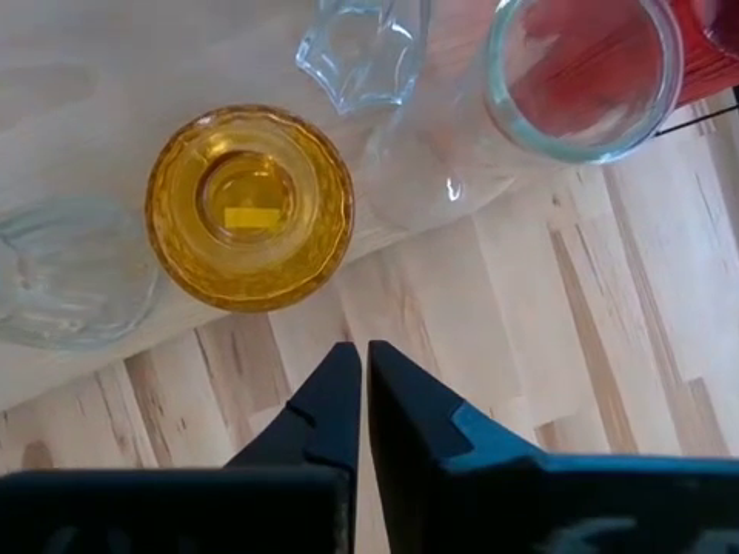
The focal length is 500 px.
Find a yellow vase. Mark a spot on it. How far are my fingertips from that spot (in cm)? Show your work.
Where the fingertips would meet: at (364, 362), depth ≈ 10.9 cm
Yellow vase: at (248, 210), depth ≈ 15.2 cm
Forward = object depth - fingertip depth = 15.2 - 10.9 = 4.3 cm
Right of the fingertips ≈ -3.1 cm
Down from the fingertips ≈ -3.9 cm
Total distance = √(forward² + right² + down²) = √(4.3² + (-3.1)² + (-3.9)²) = 6.6 cm
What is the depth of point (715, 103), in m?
0.31
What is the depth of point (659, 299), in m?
0.31
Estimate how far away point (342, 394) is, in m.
0.08
